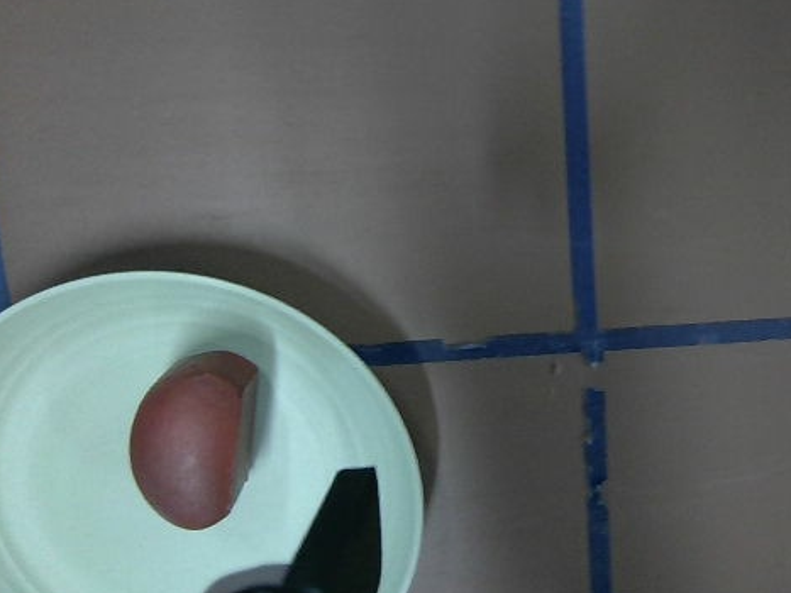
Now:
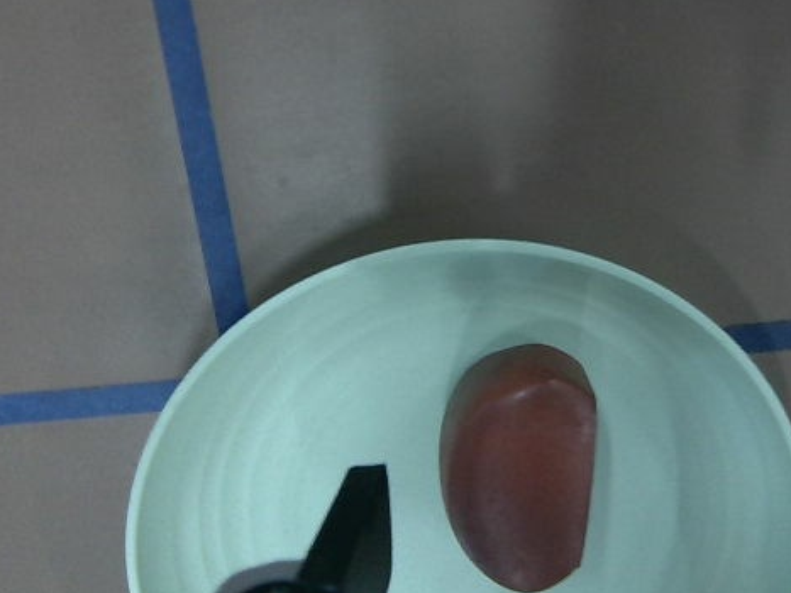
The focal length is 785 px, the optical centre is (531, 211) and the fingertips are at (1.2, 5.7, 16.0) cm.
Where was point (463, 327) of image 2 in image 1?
[174, 337]
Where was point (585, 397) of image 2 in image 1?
[232, 387]
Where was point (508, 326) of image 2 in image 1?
[208, 337]
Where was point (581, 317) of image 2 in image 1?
[262, 334]
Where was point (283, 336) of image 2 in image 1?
[28, 335]
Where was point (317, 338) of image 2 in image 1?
[59, 338]
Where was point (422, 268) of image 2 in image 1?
[131, 290]
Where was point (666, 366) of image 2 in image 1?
[323, 372]
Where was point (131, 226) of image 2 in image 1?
out of view
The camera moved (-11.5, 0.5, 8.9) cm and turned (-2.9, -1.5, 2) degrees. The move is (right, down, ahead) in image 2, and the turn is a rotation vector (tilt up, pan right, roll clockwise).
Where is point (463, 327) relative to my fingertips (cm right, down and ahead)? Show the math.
Same point in image 1: (174, 337)
Lens distortion: small
Corrected for the turn = (174, 337) rotated by (2.9, 1.5, -2) degrees = (205, 307)
Parallax in x = 205 - 463 = -258 px
Pixels from centre = 205 - 531 = -326 px
Depth = (focal length * move right - pixels from centre * move ahead) / parallax = (785 * (-11.5) - (-326) * 8.9) / (-258) = (-9027.5 - (-2901.4)) / (-258) = -6126.1 / (-258) = 23.7 cm
Right of the camera = (x - centre x) * depth / focal length = (463 - 531) * 23.7 / 785 = -2.1 cm
Down from the camera = (y - centre y) * depth / focal length = (327 - 211) * 23.7 / 785 = 3.5 cm
From the fingertips = (right, down, depth) - fingertips = (-2.1, 3.5, 23.7) - (1.2, 5.7, 16.0) = (-3.3, -2.2, 7.7) cm
Between the fingers? no
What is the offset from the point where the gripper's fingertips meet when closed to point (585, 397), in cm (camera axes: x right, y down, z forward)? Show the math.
Same point in image 1: (232, 387)
Lens distortion: small
Corrected for the turn = (232, 387) rotated by (2.9, 1.5, -2) degrees = (264, 354)
Parallax in x = 264 - 585 = -321 px
Pixels from centre = 264 - 531 = -267 px
Depth = (focal length * move right - pixels from centre * move ahead) / parallax = (785 * (-11.5) - (-267) * 8.9) / (-321) = (-9027.5 - (-2376.3)) / (-321) = -6651.2 / (-321) = 20.7 cm
Right of the camera = (x - centre x) * depth / focal length = (585 - 531) * 20.7 / 785 = 1.4 cm
Down from the camera = (y - centre y) * depth / focal length = (397 - 211) * 20.7 / 785 = 4.9 cm
From the fingertips = (right, down, depth) - fingertips = (1.4, 4.9, 20.7) - (1.2, 5.7, 16.0) = (0.2, -0.8, 4.7) cm
Between the fingers? no
